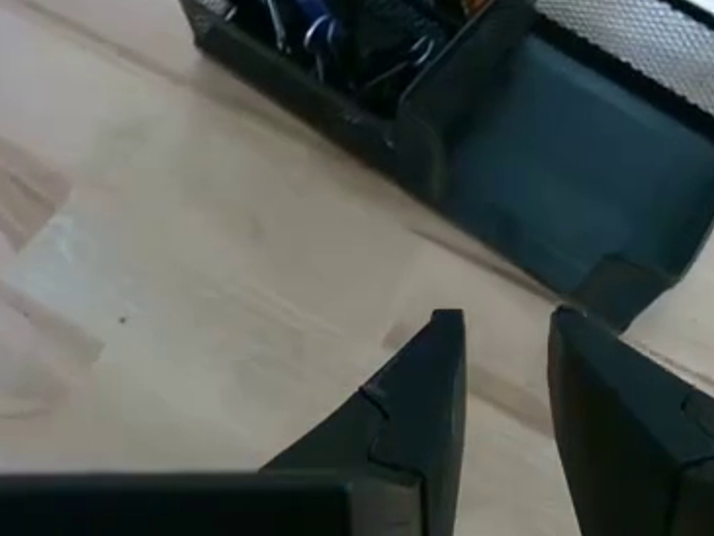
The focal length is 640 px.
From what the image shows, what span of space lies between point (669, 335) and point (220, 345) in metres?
0.159

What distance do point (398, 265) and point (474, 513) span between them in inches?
3.48

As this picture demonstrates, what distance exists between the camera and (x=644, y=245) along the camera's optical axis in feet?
0.752

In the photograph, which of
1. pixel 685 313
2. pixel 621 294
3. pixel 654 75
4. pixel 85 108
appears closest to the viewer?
pixel 621 294

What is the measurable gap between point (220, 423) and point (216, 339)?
1.12 inches

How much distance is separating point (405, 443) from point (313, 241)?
180 millimetres

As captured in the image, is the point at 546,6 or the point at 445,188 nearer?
the point at 445,188

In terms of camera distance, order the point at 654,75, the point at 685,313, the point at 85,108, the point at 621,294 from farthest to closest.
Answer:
the point at 85,108 > the point at 654,75 > the point at 685,313 > the point at 621,294

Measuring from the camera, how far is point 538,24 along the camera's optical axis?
26.3 centimetres

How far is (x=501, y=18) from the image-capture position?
9.20 inches

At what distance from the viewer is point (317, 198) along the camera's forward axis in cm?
24.7

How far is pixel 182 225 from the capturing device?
0.807 feet

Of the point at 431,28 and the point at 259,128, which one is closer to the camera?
the point at 431,28

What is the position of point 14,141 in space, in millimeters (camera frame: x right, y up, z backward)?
(-129, 49, -263)

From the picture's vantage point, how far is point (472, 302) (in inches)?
8.96

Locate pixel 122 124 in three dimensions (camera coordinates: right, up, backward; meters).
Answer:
(-0.090, 0.057, -0.264)

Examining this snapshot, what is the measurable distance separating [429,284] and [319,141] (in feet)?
0.241

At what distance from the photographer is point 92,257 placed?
0.800 feet

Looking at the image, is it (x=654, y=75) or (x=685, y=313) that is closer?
(x=685, y=313)

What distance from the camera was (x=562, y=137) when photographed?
249 millimetres

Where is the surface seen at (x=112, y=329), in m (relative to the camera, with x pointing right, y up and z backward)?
(-0.082, -0.021, -0.233)

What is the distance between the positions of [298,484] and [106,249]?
22.5cm

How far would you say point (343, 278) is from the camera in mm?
235
